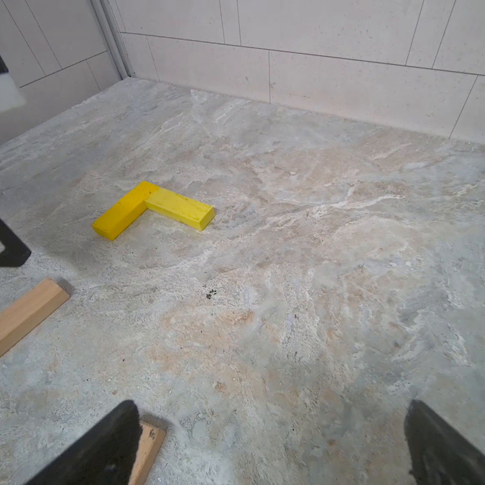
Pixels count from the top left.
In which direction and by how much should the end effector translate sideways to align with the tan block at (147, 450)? left 8.4 centimeters
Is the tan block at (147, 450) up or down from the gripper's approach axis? down
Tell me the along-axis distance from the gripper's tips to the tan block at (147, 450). about 4.9 centimeters
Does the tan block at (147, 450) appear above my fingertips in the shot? no
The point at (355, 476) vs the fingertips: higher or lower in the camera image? lower
